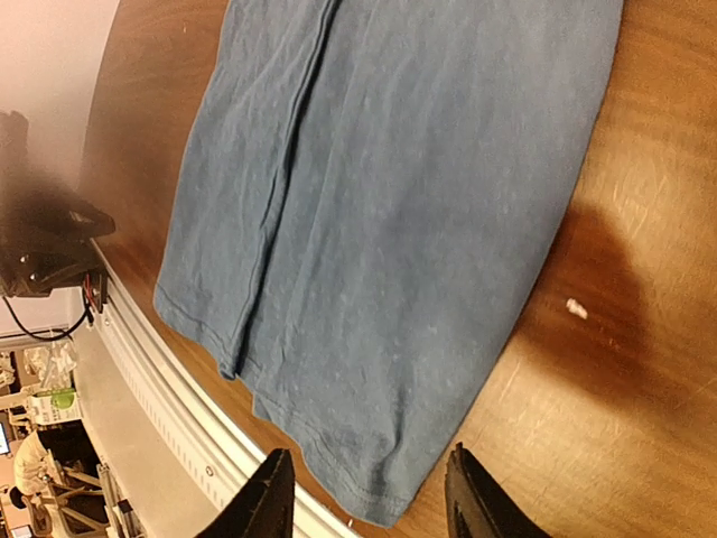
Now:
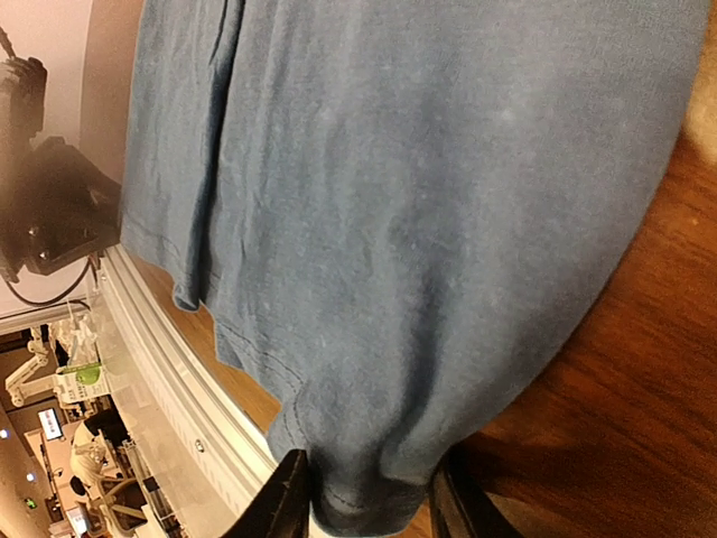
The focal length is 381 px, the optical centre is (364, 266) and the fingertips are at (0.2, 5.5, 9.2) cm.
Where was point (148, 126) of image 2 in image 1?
[191, 234]
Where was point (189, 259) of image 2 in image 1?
[235, 349]
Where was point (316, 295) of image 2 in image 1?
[331, 387]
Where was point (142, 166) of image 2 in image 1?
[184, 265]
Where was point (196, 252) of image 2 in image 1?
[240, 345]
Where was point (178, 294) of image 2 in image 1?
[223, 369]
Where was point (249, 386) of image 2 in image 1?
[266, 427]
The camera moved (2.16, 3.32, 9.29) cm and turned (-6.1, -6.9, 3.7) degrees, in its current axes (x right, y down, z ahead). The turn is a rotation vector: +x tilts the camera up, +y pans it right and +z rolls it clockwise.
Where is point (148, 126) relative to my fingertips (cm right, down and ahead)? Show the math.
Match in image 1: (191, 234)
Lens distortion: too large to triangulate
Depth by eye ≈ 17.8 cm
Right of the camera ≈ -12.0 cm
Down from the camera ≈ -7.8 cm
From the fingertips = (right, down, depth) - fingertips = (-12.0, -7.8, 17.8) - (0.2, 5.5, 9.2) = (-12.2, -13.3, 8.6) cm
Between the fingers? no
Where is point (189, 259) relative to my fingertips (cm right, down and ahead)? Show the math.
Match in image 1: (235, 349)
Lens distortion: small
With the camera's turn undone = (235, 349) rotated by (6.1, 6.9, -3.7) degrees = (290, 312)
Disparity in x = 290 - 189 = 101 px
Pixels from centre = 290 - 364 = -74 px
Depth = (focal length × move right - pixels from centre × move ahead) / disparity = (381 × 2.16 - (-74) × 9.29) / 101 = (822.96 - (-687.46)) / 101 = 1510.42 / 101 = 15.0 cm
Right of the camera ≈ -7.4 cm
Down from the camera ≈ -0.3 cm
From the fingertips = (right, down, depth) - fingertips = (-7.4, -0.3, 15.0) - (0.2, 5.5, 9.2) = (-7.6, -5.8, 5.8) cm
Between the fingers? no
